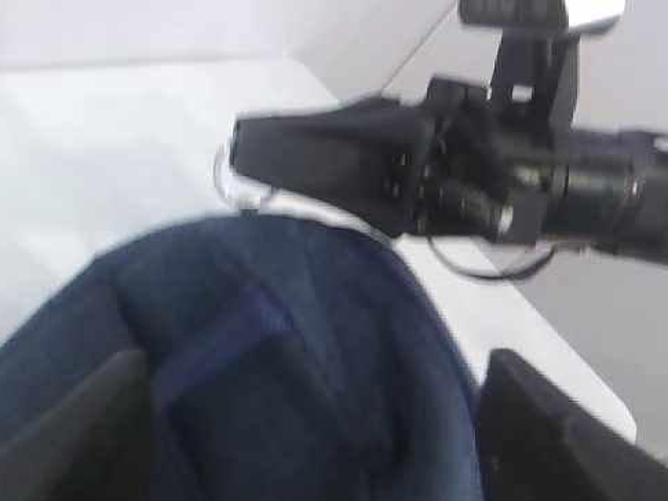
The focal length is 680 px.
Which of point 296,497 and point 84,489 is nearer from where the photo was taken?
point 84,489

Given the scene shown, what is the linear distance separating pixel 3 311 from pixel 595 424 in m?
0.339

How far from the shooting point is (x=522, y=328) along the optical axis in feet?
2.457

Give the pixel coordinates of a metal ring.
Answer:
[233,180]

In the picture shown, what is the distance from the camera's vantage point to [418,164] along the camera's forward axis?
25.0 centimetres

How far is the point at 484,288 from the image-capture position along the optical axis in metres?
0.755

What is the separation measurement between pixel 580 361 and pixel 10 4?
671 mm

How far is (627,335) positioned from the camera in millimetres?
1119

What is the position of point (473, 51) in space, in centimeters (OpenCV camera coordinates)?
(22.7, -32.6, 111.1)

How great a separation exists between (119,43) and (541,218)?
1.406ft

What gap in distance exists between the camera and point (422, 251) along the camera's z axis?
2.355 ft

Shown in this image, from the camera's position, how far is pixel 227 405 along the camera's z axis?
7.20 inches

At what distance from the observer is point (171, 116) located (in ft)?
1.905

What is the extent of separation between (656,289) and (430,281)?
1.866 feet

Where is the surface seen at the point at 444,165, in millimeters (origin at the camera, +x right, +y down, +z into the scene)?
(42, -32, 260)

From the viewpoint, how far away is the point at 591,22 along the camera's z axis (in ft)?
0.802

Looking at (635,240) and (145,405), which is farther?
(635,240)

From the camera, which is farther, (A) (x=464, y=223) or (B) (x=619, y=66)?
(B) (x=619, y=66)
